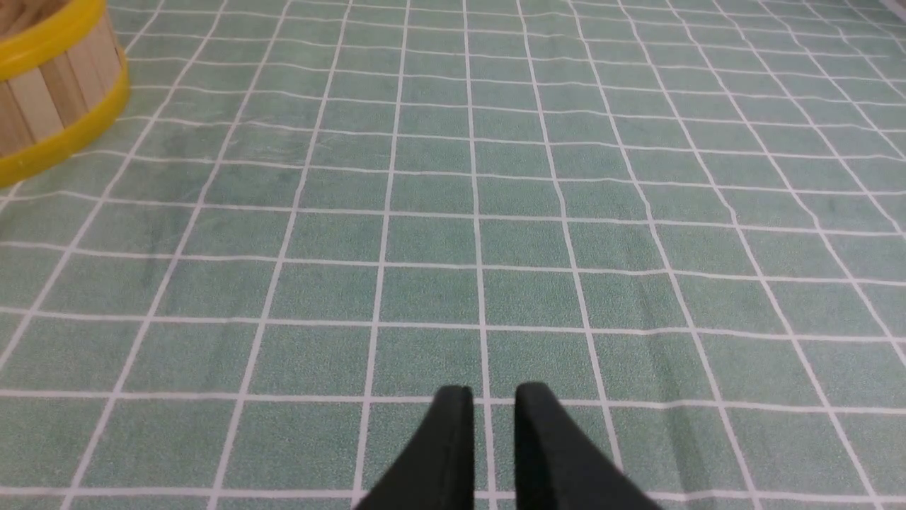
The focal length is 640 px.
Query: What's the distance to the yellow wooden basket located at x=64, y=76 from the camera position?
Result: 13.6 inches
